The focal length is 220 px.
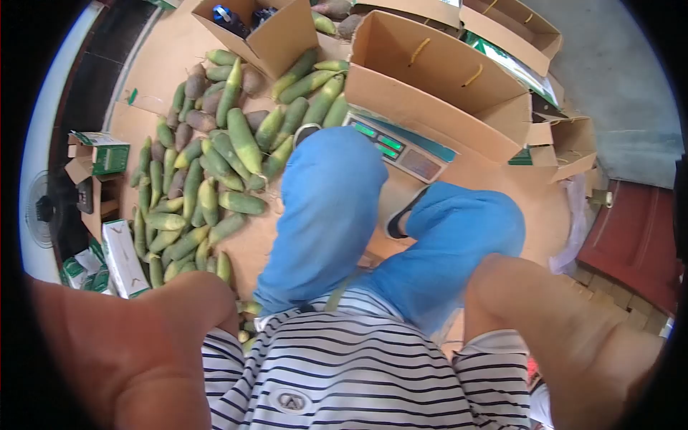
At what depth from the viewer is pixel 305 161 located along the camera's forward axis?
227 millimetres

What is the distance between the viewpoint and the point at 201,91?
1.848 feet

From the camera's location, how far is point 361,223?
0.256 metres

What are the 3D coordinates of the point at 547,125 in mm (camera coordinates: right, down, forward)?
(548, -242, 416)

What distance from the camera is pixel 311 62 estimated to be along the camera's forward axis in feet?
1.927

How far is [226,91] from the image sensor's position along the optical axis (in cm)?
54.3

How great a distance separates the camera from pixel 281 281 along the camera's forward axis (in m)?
0.318

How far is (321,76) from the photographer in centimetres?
59.9

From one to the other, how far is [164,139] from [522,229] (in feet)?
3.565

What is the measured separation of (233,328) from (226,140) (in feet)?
1.751

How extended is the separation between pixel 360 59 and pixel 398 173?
375 millimetres

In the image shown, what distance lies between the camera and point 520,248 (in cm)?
25.2

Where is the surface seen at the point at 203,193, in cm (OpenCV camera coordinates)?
(-50.6, -5.6, 60.2)

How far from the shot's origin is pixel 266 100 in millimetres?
648

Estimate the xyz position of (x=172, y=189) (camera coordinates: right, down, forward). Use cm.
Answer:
(-68.4, -7.6, 60.4)
